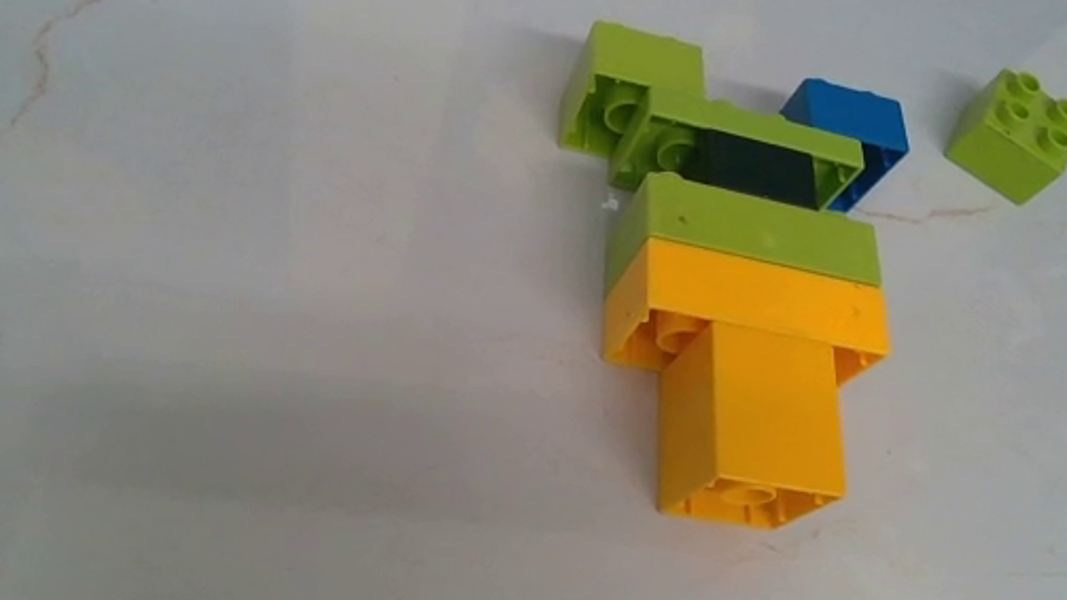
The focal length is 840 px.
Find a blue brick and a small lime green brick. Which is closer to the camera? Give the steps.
Blue brick: pixel (821, 104), depth: about 23.1 cm
Small lime green brick: pixel (1015, 136), depth: about 26.8 cm
Comparison: 23.1 < 26.8
Closer: blue brick
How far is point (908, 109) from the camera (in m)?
0.29
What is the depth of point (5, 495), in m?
0.17
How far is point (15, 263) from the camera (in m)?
0.19
